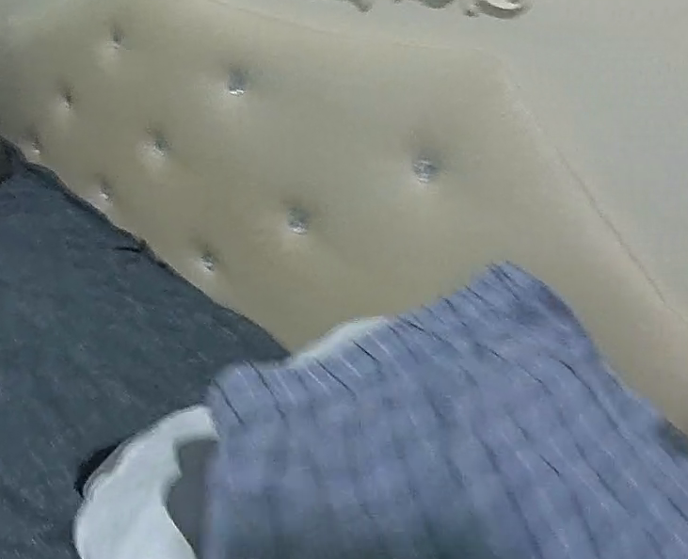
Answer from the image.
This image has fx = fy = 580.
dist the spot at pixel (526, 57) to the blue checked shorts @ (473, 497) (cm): 30
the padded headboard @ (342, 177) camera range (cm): 46
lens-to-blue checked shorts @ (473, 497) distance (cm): 17
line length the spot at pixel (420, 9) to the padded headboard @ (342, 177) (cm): 15
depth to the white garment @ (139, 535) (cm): 20
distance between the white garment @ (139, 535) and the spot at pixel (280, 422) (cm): 8
